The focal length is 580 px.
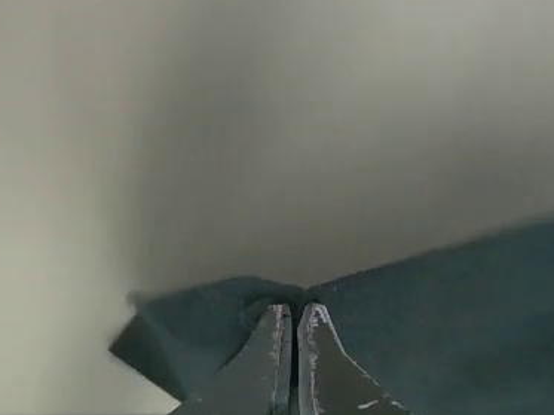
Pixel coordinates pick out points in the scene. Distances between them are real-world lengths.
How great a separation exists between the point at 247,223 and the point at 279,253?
0.030 m

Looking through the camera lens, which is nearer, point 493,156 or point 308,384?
point 308,384

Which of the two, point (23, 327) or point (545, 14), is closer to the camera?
point (23, 327)

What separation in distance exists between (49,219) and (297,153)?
0.541 ft

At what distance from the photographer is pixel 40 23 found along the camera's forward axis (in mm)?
368

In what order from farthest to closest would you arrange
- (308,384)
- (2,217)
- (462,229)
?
(462,229)
(2,217)
(308,384)

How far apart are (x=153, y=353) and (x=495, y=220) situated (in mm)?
253

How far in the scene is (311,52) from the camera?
0.389 meters

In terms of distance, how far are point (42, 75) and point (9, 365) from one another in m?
0.186

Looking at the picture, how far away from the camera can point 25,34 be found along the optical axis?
0.367m

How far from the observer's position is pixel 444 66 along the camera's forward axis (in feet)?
1.313

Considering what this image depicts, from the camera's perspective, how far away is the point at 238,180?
0.384m

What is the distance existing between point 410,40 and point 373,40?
26 millimetres

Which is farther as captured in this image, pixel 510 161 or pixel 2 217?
pixel 510 161

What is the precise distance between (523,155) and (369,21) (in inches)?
5.63

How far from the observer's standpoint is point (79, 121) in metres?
0.373

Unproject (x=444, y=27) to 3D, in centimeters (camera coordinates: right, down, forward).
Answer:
(11.5, -12.2, 39.9)

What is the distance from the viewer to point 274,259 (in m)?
0.389

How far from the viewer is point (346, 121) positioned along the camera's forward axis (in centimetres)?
39.2

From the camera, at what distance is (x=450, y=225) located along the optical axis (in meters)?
0.403

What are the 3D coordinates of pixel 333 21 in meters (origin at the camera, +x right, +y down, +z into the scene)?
(0.038, -0.122, 0.390)

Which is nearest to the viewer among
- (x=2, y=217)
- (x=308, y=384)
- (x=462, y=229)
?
(x=308, y=384)

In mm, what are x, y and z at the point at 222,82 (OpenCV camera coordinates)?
(-35, -80, 382)
